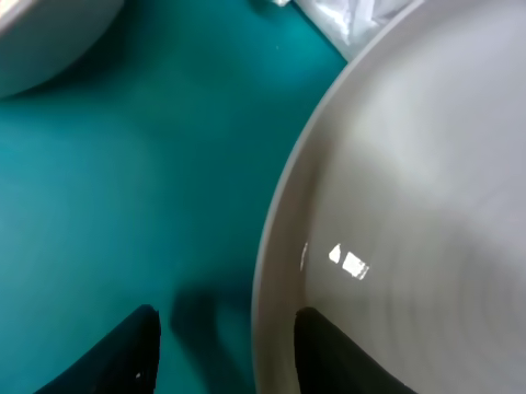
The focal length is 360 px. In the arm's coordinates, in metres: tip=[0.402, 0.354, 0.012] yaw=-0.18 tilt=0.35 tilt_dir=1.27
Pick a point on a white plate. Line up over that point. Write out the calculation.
White plate: at (427, 195)
Going straight down, the gripper lands at: (223, 310)
Gap right in the picture ≈ 0.058 m
Gap up in the picture ≈ 0.035 m
Picture right, in the arm's axes = (cos(yaw), sin(yaw)) = (cos(-0.18), sin(-0.18)) = (0.984, -0.179)
Picture up, in the arm's axes = (-sin(yaw), cos(yaw)) = (0.179, 0.984)
Move = gap right × picture right + gap up × picture up = 0.058 × (0.984, -0.179) + 0.035 × (0.179, 0.984) = (0.063, 0.024) m
New position = tip + move = (0.402, 0.354) + (0.063, 0.024) = (0.465, 0.378) m
Length of the move = √(0.063² + 0.024²) = 0.067 m
Lined up before moving (within 0.02 m)? 0.067 ≥ 0.02, so no
